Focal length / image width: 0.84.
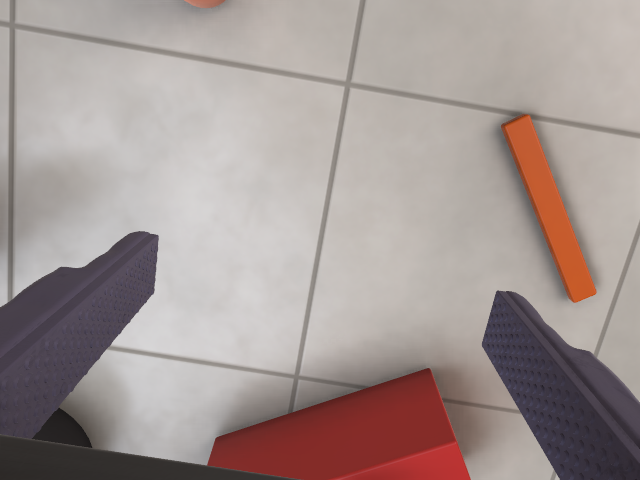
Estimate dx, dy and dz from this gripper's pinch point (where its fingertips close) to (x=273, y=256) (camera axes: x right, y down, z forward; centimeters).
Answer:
(-3.5, -0.8, 18.1)

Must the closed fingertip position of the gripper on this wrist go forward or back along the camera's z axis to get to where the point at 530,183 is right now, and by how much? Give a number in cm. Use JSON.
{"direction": "forward", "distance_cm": 15.4}

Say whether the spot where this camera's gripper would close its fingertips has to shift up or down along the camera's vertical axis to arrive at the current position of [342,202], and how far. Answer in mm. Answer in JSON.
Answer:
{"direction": "up", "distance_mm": 46}

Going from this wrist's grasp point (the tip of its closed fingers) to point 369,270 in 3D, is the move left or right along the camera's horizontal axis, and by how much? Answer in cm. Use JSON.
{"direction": "right", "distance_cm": 3.4}

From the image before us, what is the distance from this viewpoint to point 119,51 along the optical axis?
13.82 inches

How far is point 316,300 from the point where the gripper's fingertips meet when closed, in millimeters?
192

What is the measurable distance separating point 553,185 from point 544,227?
2.9 cm

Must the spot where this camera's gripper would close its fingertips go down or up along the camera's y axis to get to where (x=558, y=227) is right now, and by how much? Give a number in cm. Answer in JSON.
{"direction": "up", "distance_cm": 2.8}

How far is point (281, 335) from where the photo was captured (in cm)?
40.6

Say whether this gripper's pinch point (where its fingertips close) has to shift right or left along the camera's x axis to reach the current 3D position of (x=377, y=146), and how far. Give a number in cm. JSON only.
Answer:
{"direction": "right", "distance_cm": 3.7}

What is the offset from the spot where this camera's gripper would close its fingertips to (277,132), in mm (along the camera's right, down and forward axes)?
(-30, -92, 157)

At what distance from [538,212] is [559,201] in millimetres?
15

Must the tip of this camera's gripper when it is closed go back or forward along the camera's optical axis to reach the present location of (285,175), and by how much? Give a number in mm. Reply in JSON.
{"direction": "forward", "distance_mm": 165}

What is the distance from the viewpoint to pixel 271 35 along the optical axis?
0.347 metres

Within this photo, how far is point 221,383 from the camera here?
16.46 inches

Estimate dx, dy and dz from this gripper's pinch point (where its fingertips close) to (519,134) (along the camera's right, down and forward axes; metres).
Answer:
(0.129, -0.089, 0.145)

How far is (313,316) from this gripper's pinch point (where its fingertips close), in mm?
198

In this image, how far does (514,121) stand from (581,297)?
13.6 centimetres

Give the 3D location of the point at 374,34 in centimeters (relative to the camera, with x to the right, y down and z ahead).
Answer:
(3.5, -13.2, 34.6)

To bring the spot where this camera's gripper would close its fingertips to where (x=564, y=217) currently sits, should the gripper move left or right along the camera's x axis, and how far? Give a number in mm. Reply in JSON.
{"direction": "right", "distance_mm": 165}
